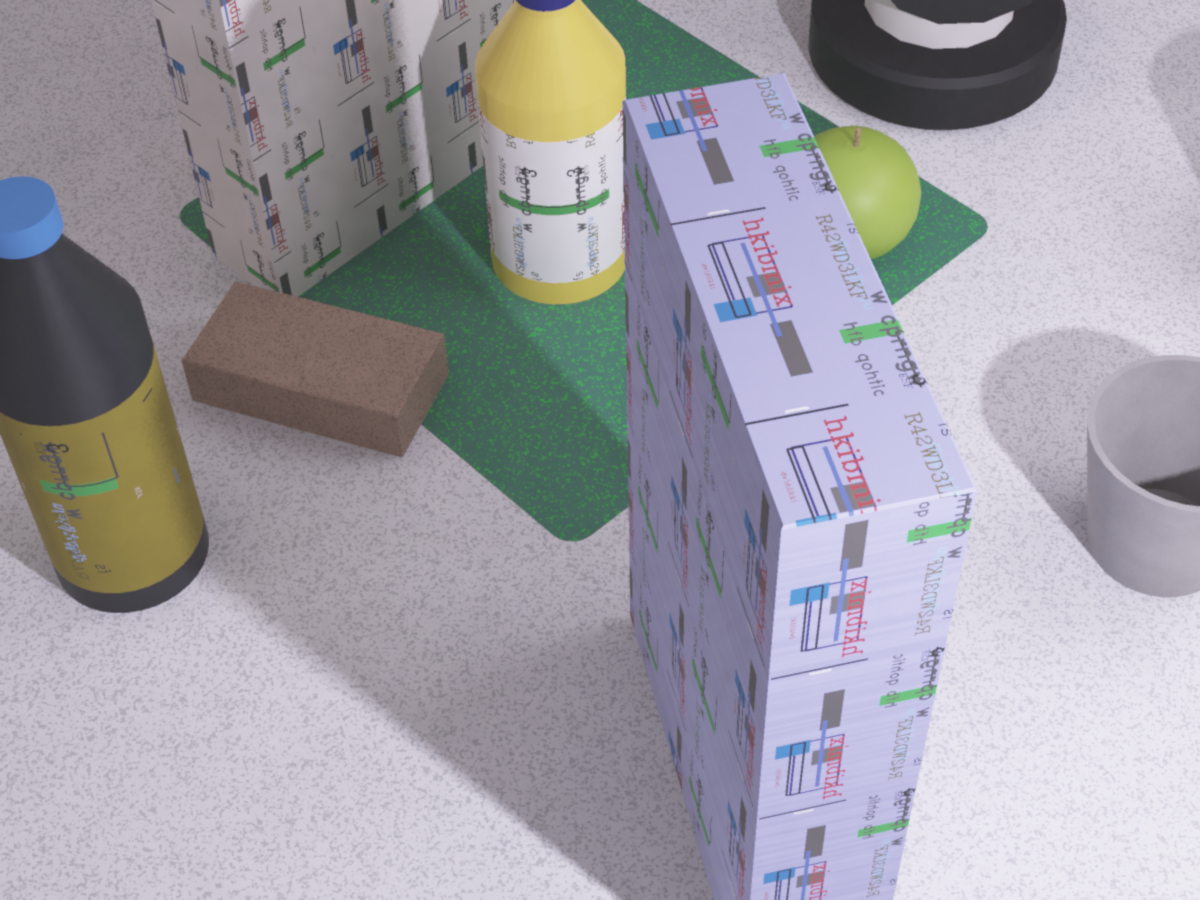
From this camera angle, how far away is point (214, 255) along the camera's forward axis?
0.971 metres

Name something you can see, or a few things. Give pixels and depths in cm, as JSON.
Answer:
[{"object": "box", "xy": [779, 499], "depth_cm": 50.2}]

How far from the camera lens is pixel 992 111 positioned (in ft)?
3.328

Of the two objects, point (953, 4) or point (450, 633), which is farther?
point (953, 4)

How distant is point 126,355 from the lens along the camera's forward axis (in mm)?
734

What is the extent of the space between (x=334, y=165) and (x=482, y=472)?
0.556 ft

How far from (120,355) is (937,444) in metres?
0.351

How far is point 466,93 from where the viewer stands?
96.9 centimetres

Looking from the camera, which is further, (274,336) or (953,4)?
(953,4)

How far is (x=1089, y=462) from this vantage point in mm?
799

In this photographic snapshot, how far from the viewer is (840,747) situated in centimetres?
58.9

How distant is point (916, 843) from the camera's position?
0.753 meters

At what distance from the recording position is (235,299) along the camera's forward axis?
0.912m

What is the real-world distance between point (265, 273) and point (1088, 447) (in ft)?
1.321

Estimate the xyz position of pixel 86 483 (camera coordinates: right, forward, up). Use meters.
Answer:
(-0.204, 0.764, -0.013)

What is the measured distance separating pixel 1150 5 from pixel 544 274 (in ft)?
1.345

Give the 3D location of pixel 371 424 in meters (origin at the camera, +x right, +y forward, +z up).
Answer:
(-0.104, 0.873, 0.012)

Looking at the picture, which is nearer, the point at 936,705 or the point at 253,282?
the point at 936,705
